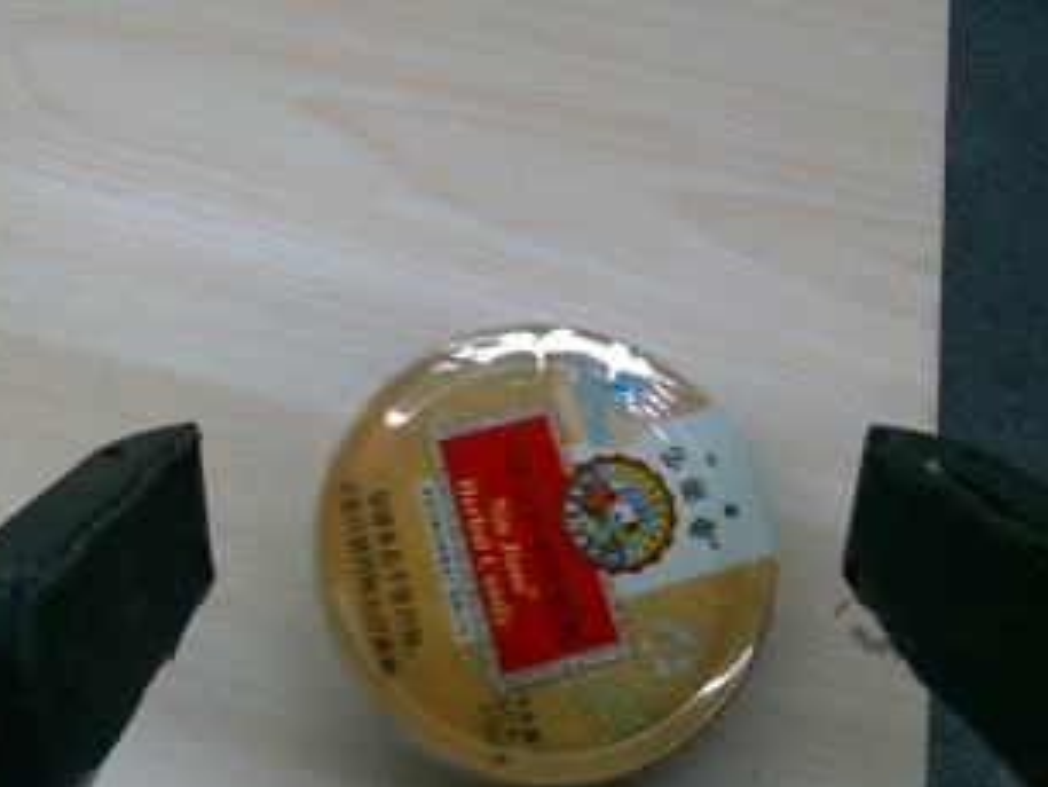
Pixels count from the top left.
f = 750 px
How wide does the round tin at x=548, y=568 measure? 6.8 cm.
